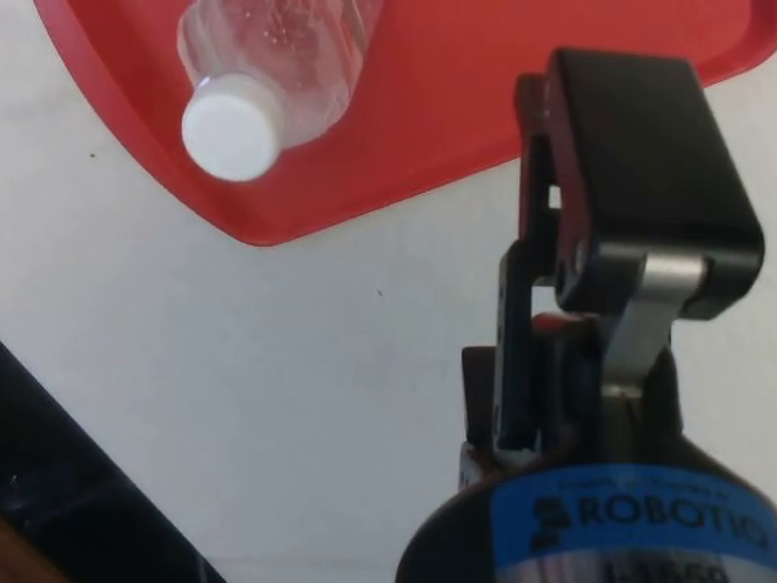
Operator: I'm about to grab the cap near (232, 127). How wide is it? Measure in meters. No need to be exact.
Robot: 0.03 meters
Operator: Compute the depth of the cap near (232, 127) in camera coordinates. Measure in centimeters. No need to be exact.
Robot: 27 centimeters
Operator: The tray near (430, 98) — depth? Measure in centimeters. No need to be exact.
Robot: 50 centimeters
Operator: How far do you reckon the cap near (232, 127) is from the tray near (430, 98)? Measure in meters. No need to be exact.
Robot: 0.25 meters
